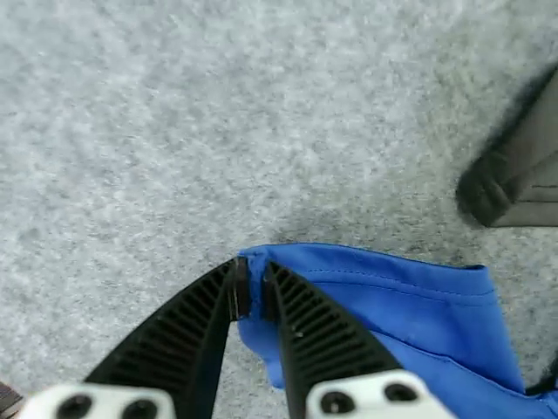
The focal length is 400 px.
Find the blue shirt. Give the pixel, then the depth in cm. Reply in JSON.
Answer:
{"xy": [391, 305], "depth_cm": 16.3}

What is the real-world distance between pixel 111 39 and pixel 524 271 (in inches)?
7.38

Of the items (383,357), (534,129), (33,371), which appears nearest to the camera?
(383,357)

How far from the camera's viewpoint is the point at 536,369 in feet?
0.635

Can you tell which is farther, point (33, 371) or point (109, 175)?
point (33, 371)

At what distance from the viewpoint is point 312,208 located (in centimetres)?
15.9

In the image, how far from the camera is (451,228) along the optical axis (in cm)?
16.3

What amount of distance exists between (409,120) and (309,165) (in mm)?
39

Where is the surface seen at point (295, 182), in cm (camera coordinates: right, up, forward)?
(1.1, 0.9, 15.5)

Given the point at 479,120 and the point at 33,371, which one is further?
the point at 33,371

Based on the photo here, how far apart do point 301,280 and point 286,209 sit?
49 mm

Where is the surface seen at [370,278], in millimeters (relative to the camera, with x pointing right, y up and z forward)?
(41, -30, 159)

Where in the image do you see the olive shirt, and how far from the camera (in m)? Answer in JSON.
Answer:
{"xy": [524, 175], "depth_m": 0.139}

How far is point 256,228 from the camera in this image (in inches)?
6.42

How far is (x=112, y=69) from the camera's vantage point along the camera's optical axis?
13.9 centimetres

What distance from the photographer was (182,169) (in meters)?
0.153

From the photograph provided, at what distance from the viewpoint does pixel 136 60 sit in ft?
0.453

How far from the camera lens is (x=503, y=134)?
0.148 metres

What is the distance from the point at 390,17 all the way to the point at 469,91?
3.9 centimetres
